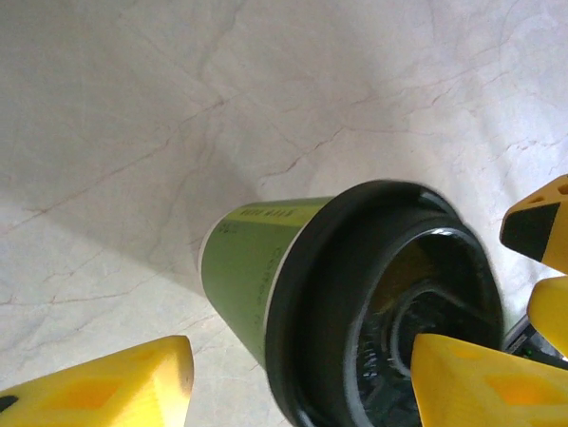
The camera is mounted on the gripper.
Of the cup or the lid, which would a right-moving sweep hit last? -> the lid
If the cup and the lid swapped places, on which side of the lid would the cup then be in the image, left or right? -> right
